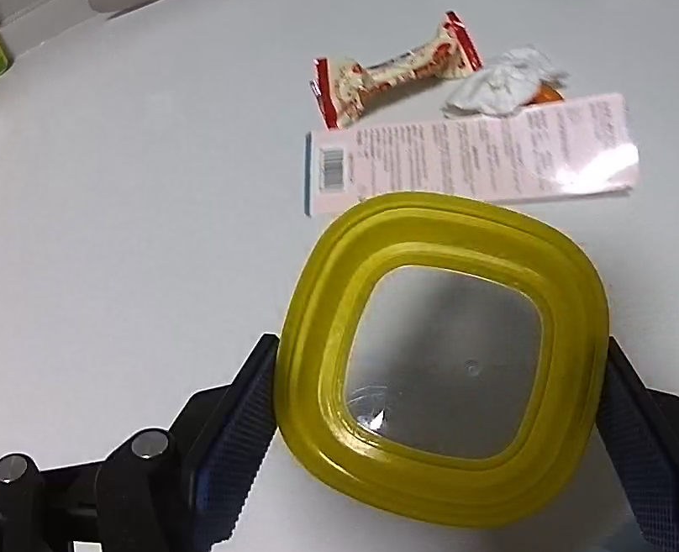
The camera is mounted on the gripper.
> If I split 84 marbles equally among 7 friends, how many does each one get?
Each friend gets 12 marbles.
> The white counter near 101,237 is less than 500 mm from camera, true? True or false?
True
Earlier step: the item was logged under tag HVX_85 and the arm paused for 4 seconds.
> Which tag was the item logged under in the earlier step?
Tag HVX_85
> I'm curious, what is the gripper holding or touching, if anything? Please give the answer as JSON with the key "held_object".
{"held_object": "yellow square lid with rounded corners and a clear center"}
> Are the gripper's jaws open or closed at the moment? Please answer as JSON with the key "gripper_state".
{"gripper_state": "open"}
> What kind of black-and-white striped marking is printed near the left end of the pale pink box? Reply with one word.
Barcode
